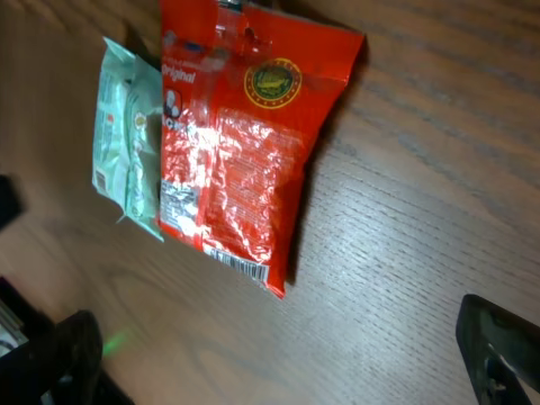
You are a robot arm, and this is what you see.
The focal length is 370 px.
[request] After rotating the photo 90 degrees clockwise, is the packet at [258, 63] lower or higher than the pale green wipes pack?
[reply] lower
[request] If the photo is flipped horizontally, on which side of the packet at [258, 63] would the pale green wipes pack appear: right or left?
[reply] right
